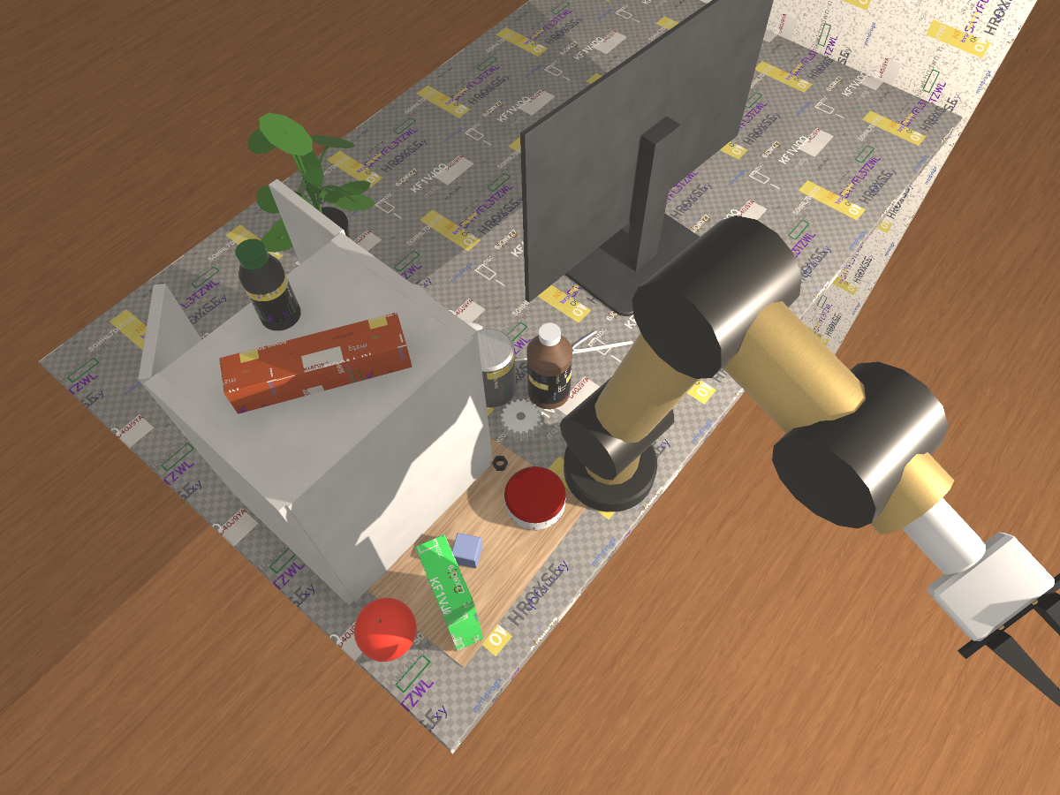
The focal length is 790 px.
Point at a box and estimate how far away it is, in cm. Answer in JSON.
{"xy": [314, 363], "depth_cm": 80.3}
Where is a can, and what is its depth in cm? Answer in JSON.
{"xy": [534, 497], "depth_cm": 108.0}
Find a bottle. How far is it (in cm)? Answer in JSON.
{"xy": [267, 286], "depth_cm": 81.4}
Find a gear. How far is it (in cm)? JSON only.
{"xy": [526, 419], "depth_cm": 115.9}
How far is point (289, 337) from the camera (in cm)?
87.2
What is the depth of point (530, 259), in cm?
108.4
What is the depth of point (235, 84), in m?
2.91
